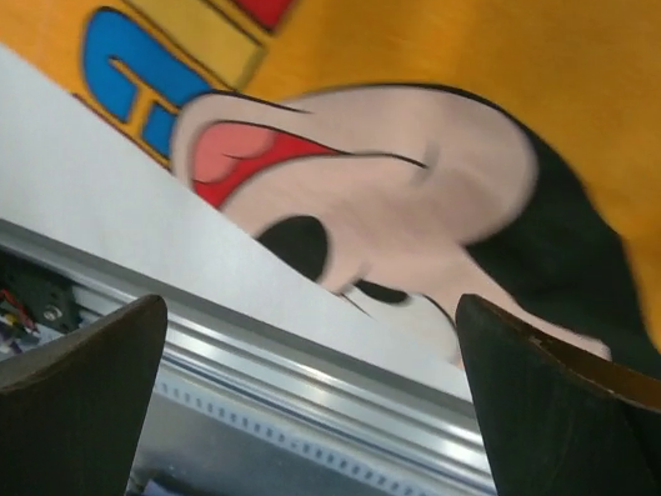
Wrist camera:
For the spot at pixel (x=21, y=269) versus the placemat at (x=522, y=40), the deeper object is the spot at pixel (x=21, y=269).
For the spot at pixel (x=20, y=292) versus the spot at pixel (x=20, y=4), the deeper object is the spot at pixel (x=20, y=292).
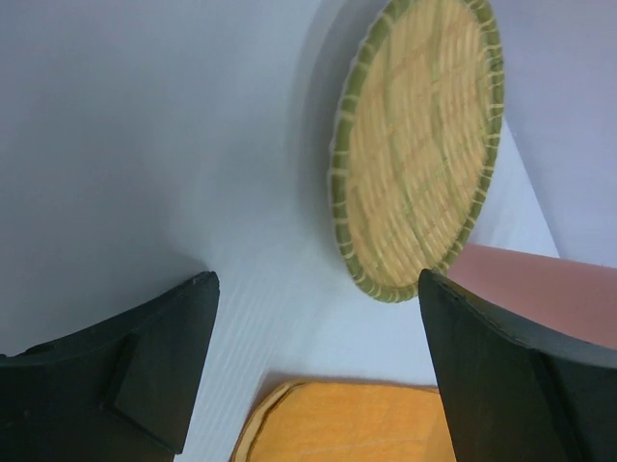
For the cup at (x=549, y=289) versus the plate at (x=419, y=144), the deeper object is the cup.
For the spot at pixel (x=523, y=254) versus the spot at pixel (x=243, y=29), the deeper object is the spot at pixel (x=523, y=254).
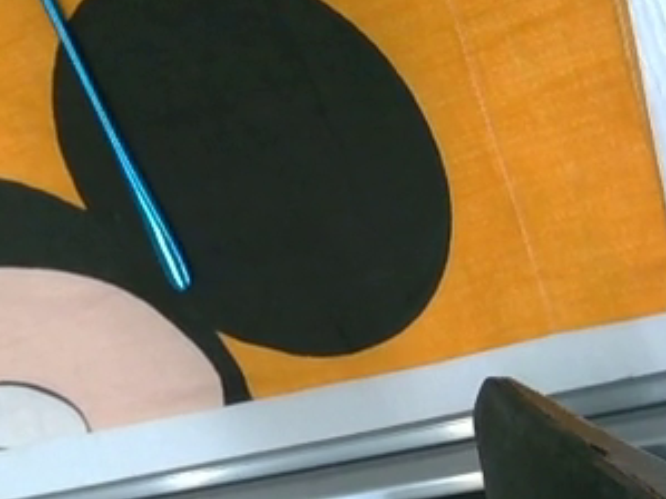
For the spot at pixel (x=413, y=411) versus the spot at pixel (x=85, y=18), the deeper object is the spot at pixel (x=413, y=411).
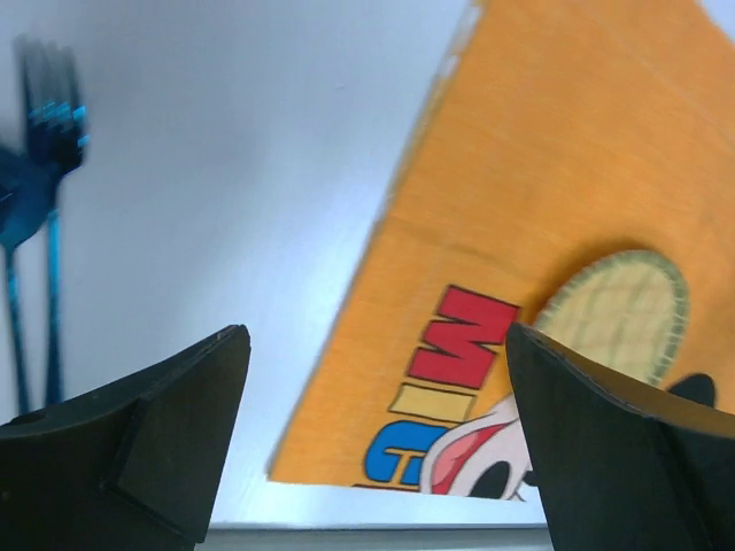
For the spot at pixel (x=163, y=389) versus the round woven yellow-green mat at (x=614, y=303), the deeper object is the round woven yellow-green mat at (x=614, y=303).
